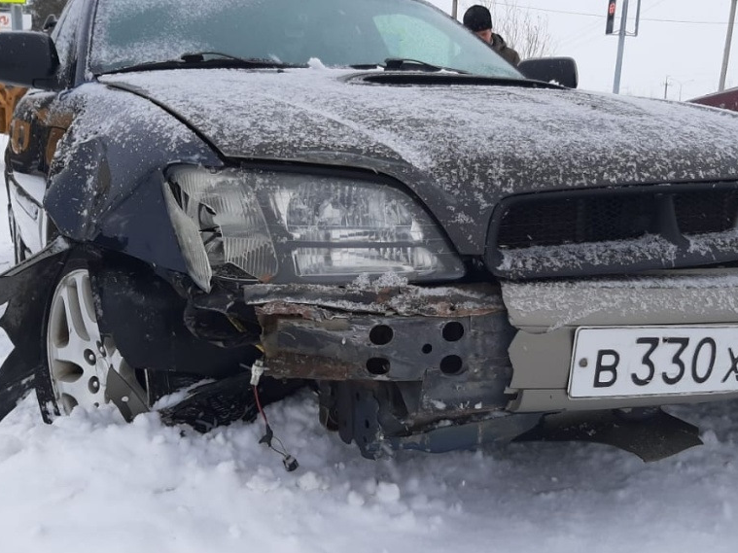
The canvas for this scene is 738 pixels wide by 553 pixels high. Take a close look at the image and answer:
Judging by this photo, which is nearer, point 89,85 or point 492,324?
point 492,324

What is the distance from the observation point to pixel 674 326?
1356mm

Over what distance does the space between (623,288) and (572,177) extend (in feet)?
0.77

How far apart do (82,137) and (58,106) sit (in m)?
0.57

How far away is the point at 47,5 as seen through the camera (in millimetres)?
25928

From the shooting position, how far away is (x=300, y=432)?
185 centimetres

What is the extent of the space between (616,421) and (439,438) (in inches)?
17.5

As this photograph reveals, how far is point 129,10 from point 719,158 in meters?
1.81

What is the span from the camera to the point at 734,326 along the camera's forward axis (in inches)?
54.7

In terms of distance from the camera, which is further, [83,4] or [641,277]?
[83,4]

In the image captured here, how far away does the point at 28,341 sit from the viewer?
1.92 m

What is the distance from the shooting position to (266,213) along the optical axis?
135 cm

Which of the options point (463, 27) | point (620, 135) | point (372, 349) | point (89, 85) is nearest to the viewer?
point (372, 349)

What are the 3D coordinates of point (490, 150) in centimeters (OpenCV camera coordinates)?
(24, -25, 142)

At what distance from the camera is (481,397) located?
1.34 m

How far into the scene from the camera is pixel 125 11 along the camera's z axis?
236 cm

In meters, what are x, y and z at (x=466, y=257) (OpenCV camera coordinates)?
(0.18, -0.04, 1.38)

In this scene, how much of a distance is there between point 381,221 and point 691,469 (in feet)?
3.61

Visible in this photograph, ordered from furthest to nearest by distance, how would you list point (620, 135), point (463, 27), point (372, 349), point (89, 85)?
point (463, 27)
point (89, 85)
point (620, 135)
point (372, 349)

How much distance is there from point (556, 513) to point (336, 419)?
55 cm

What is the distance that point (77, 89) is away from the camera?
83.3 inches

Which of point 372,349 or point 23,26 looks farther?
point 23,26

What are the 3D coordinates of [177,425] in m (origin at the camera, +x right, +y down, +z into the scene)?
(-0.45, 0.35, 1.75)
